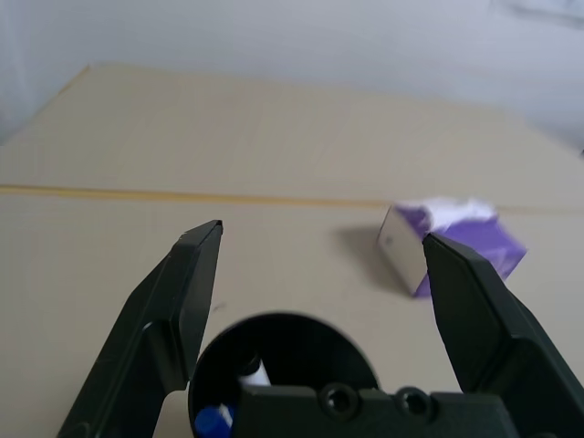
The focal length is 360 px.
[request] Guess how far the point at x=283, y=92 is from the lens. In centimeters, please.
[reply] 83.8 centimeters
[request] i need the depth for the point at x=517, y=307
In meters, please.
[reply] 0.083 meters
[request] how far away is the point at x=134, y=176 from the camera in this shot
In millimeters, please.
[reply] 473 millimeters
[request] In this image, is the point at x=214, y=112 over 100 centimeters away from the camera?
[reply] no
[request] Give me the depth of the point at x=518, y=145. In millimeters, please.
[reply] 803 millimeters
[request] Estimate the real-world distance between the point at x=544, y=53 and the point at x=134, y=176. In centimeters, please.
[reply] 110.3 centimeters
